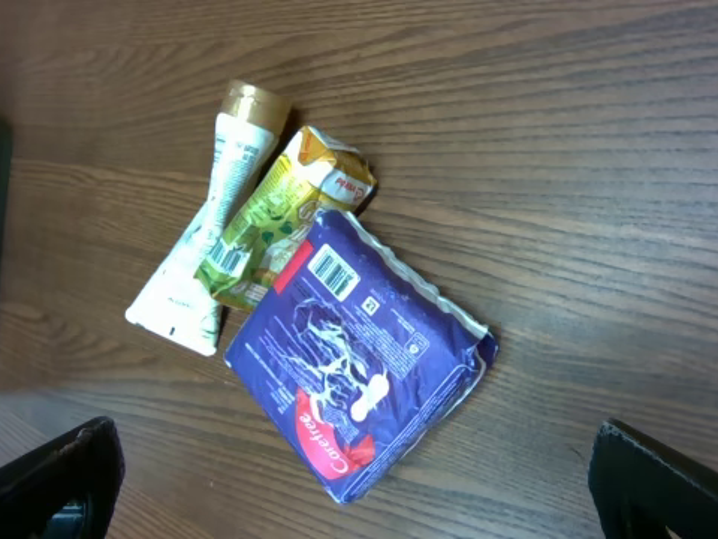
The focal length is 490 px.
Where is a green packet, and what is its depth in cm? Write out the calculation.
Position in the image: (319, 177)
Edges: (208, 288), (350, 146)
Apparent size = √((350 - 208)² + (288 - 146)²) = 201 px
True size ≈ 13.1 cm
Depth = focal length · true size / apparent size = 490 · 13.1 / 201 = 31.9 cm
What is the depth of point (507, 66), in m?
0.30
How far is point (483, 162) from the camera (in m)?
0.30
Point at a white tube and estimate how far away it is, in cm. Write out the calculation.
Position in the image: (175, 312)
Edges: (168, 337), (278, 96)
Apparent size = √((278 - 168)² + (337 - 96)²) = 265 px
True size ≈ 19.9 cm
Depth = focal length · true size / apparent size = 490 · 19.9 / 265 = 36.8 cm
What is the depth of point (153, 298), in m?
0.37
